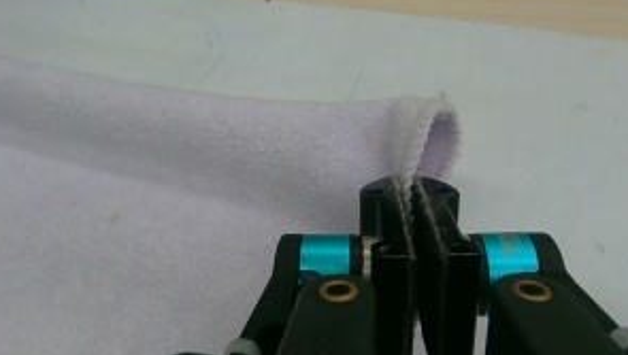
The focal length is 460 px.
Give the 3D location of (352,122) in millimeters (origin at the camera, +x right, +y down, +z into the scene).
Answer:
(13, -17, 147)

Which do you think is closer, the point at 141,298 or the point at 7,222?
the point at 141,298

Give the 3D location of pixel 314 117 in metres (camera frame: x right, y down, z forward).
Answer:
(0.000, -0.020, 0.156)

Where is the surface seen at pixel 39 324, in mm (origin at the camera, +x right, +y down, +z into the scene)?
(-87, 47, 152)

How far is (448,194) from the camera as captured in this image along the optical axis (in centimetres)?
9.8

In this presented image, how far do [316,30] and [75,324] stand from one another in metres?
0.164

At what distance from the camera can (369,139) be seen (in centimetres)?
14.3

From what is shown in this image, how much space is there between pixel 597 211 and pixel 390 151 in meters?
0.074

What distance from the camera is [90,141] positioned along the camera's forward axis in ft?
0.638

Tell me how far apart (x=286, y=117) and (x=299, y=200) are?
0.094ft

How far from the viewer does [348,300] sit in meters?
0.068

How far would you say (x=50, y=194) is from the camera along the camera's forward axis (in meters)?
0.189

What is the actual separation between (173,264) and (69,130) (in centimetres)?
8.1

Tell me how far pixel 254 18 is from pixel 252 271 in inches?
5.92

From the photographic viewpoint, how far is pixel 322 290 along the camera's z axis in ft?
0.234

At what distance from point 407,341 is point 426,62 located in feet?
0.500

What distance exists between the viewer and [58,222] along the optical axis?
0.179m

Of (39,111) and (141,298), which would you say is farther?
(39,111)

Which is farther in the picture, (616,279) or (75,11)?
(75,11)

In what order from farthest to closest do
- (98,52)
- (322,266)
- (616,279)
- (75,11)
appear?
(75,11) > (98,52) > (616,279) > (322,266)

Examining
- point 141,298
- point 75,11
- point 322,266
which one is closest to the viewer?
point 322,266

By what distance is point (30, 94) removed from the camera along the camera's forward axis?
20.1cm

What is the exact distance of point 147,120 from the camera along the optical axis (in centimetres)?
17.7
